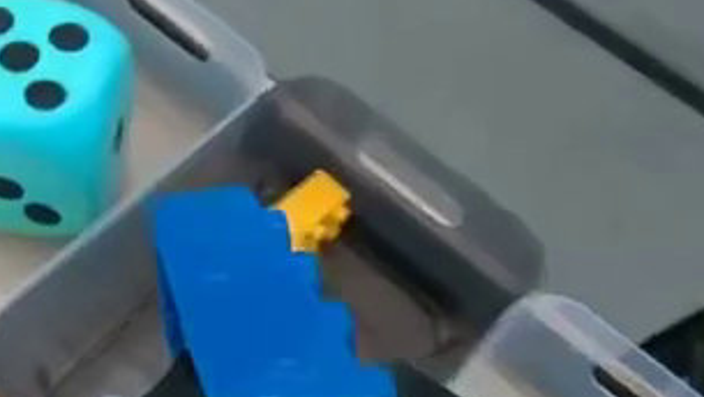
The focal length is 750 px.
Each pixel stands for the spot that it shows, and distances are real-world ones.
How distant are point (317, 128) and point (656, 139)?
1.556 m

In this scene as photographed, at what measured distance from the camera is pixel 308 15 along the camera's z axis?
1.701 meters

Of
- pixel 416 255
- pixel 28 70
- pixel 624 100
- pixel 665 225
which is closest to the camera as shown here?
pixel 28 70

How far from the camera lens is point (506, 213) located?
0.332 meters

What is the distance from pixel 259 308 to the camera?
100 mm

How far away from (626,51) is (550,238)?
23.84 inches

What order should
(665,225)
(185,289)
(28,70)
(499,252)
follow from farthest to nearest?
(665,225)
(499,252)
(28,70)
(185,289)

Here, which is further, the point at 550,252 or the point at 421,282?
the point at 550,252

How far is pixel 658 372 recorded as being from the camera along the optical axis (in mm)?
318

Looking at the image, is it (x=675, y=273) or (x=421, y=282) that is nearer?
(x=421, y=282)

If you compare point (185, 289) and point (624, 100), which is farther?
point (624, 100)

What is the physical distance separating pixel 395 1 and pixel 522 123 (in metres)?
0.408

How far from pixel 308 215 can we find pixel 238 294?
0.250m

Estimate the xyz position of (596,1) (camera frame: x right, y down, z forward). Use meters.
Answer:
(0.579, -0.473, 1.975)

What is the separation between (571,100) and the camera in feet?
5.773

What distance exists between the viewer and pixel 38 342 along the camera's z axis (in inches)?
10.81

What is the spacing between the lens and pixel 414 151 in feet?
1.111

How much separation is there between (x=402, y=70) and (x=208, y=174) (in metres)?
1.391

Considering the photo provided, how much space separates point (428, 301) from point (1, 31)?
0.237 m

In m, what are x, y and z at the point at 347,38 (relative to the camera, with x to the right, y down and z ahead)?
(-0.018, -0.348, 1.693)

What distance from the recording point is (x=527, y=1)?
75.11 inches

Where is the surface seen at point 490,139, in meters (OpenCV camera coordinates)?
(0.278, -0.118, 1.635)

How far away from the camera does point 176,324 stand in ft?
0.344
